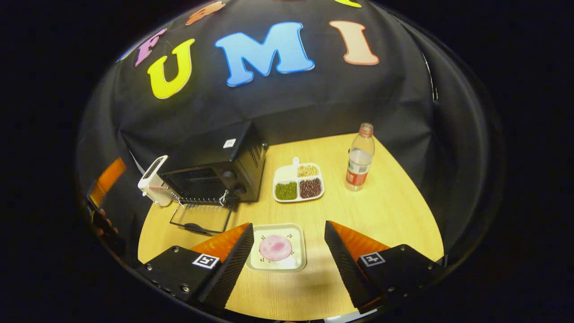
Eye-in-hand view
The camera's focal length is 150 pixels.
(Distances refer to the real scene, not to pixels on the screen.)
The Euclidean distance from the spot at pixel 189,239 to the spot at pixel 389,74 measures 104.1cm.
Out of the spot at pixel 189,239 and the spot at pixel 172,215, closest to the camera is the spot at pixel 189,239.
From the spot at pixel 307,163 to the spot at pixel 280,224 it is 26.7cm.
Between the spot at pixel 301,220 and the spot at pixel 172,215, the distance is 53.8cm.
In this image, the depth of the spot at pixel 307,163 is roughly 51.3cm.
